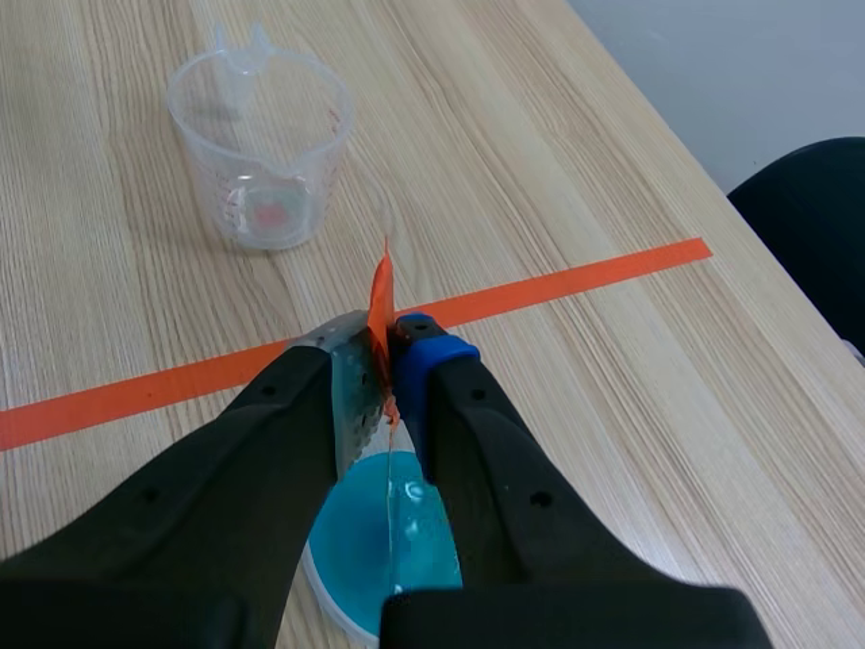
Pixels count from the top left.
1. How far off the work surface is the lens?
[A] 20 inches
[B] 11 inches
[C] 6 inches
[B] 11 inches
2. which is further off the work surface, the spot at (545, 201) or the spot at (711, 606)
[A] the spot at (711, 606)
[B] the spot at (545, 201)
[A] the spot at (711, 606)
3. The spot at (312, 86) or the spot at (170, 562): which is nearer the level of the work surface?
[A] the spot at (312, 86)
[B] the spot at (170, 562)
[A] the spot at (312, 86)
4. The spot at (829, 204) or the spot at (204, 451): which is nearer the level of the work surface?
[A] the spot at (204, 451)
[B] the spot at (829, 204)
[B] the spot at (829, 204)
